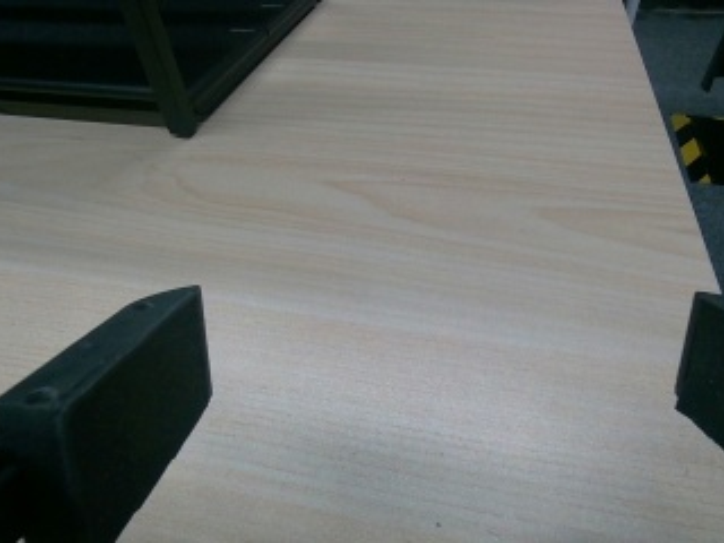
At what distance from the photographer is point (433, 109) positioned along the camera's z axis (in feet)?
1.361

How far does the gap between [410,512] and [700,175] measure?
5.697 feet

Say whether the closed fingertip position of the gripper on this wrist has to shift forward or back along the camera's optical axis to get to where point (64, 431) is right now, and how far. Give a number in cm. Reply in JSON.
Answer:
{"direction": "back", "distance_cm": 5.3}

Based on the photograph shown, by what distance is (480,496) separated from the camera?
18.8 cm

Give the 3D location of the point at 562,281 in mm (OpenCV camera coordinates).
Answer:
(111, 6, 264)

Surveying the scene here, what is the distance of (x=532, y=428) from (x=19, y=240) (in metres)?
0.329

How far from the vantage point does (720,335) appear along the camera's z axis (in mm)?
82

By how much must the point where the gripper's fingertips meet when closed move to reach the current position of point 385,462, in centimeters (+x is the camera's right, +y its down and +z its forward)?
(-0.7, 7.2, 9.0)

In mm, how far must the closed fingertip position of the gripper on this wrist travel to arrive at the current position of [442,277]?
166

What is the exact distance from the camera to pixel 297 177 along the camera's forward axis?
35.8 cm

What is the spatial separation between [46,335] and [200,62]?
0.310 metres

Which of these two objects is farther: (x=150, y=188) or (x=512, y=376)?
(x=150, y=188)

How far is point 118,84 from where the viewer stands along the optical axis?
16.82 inches

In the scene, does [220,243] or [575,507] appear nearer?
[575,507]

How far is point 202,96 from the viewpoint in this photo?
16.46 inches

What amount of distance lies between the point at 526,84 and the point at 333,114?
178 millimetres

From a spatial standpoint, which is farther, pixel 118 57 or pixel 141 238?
pixel 118 57

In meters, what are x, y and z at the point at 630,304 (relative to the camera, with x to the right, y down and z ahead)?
(0.141, 0.017, 0.249)

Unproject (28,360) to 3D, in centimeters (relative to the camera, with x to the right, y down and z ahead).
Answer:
(-16.6, 4.5, 25.7)

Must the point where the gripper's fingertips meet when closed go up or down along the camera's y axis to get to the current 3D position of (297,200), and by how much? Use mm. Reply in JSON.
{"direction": "up", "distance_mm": 55}

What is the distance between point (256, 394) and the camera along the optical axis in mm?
231

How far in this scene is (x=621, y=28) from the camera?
53.0 cm

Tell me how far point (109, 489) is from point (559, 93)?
451 mm

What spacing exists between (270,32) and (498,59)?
0.781 feet

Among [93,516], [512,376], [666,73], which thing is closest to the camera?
[93,516]

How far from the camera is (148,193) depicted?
14.09 inches

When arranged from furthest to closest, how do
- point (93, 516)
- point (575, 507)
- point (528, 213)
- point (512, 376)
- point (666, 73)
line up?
point (666, 73), point (528, 213), point (512, 376), point (575, 507), point (93, 516)
